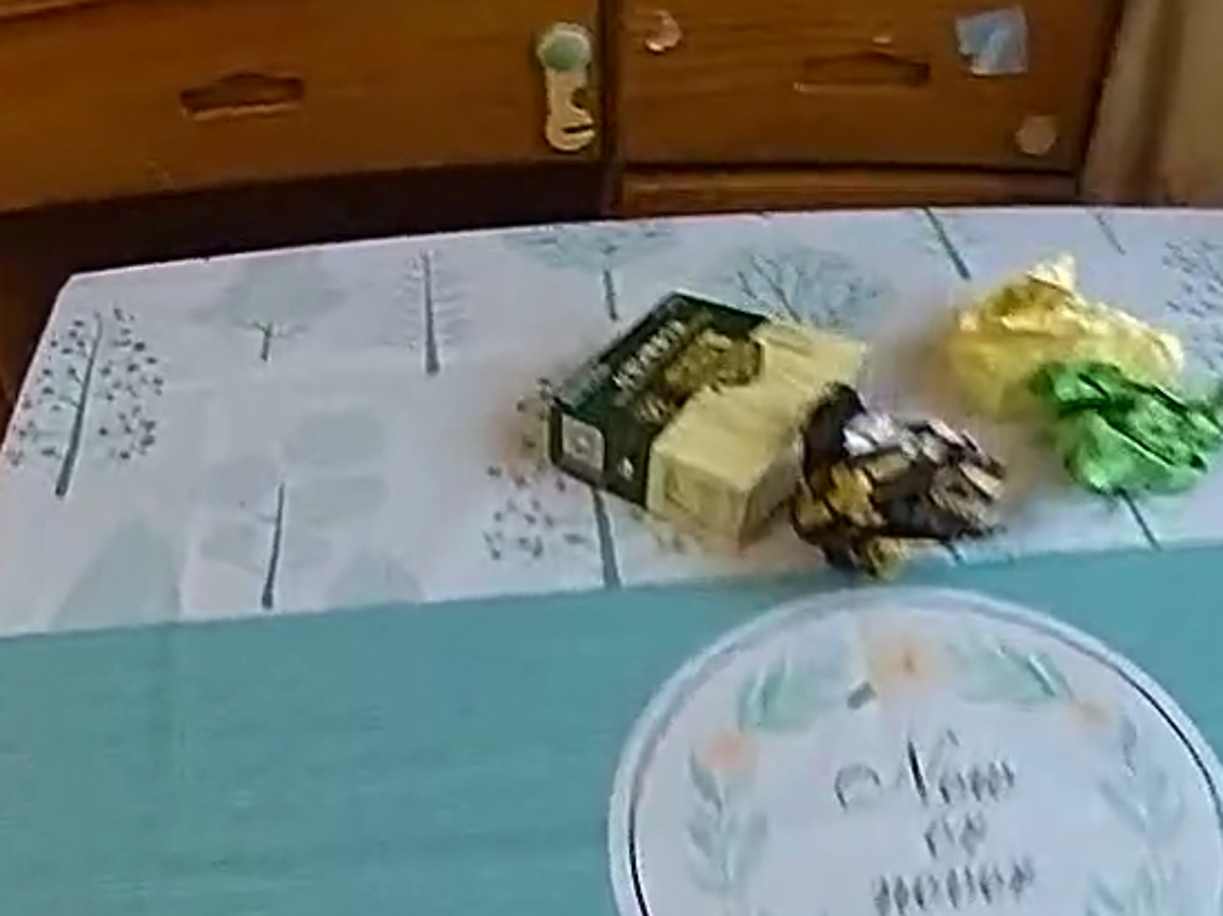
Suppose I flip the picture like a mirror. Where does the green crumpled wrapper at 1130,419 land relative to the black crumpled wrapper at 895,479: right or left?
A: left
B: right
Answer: A: left
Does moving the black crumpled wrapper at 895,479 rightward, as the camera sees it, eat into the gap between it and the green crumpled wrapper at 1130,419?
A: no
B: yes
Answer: B: yes
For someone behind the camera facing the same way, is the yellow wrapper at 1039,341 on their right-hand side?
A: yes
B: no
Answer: A: yes
